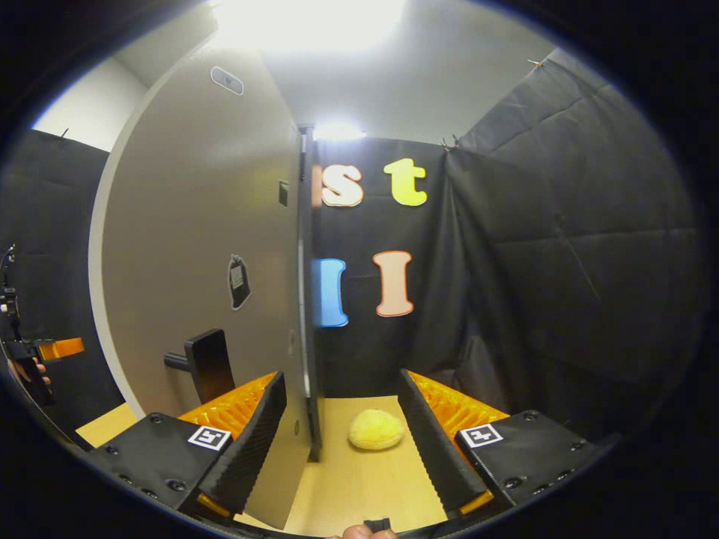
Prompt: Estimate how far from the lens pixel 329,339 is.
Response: 34.9 inches

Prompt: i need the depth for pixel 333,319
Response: 34.0 inches

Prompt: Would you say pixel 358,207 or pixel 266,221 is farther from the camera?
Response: pixel 358,207

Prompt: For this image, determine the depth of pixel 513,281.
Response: 25.7 inches

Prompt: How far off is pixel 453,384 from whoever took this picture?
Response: 35.6 inches

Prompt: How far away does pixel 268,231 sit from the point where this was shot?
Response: 11.0 inches

